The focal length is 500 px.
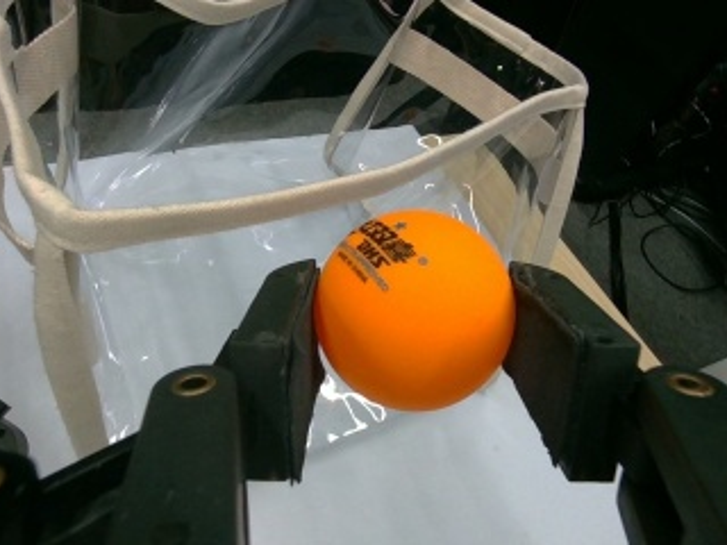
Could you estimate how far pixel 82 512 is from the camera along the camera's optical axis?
0.061 meters

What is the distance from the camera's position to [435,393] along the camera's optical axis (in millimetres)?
74

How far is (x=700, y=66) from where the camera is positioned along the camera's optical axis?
1.449 metres

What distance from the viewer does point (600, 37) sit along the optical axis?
1.212 metres

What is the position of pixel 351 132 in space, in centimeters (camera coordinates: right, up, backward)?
(-0.9, 10.5, -37.3)

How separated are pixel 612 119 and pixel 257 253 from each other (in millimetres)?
1335

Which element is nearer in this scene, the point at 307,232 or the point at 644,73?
the point at 307,232

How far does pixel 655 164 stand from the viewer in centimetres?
159.3

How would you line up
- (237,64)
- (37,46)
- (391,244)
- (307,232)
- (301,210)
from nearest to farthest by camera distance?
(391,244) → (301,210) → (37,46) → (237,64) → (307,232)

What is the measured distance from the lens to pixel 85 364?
0.136m

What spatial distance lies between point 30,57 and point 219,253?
18.6 centimetres

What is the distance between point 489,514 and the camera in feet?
0.993

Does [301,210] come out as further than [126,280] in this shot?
No

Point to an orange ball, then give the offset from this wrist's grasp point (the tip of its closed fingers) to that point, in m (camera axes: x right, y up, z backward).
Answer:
(414, 309), offset (-0.004, 0.001, 0.043)

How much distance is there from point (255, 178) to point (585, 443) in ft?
1.283

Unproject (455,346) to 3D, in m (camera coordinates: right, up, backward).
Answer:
(0.013, -0.011, -0.070)

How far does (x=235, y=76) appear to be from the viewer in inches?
11.53

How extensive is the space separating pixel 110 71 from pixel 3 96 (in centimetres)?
15.5
